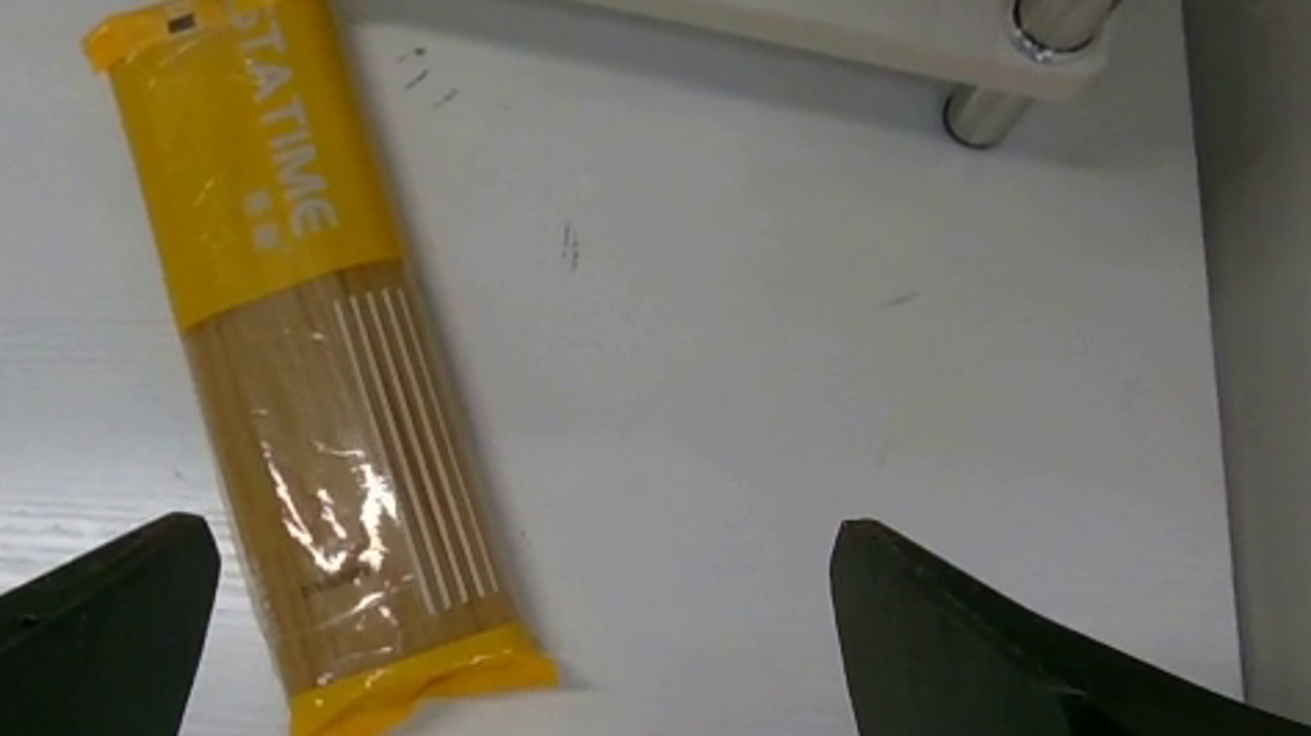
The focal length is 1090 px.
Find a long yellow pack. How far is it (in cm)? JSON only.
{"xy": [324, 388], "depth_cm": 36.0}
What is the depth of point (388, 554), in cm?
34.8
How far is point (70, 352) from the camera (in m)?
0.389
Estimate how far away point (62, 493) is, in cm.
37.9
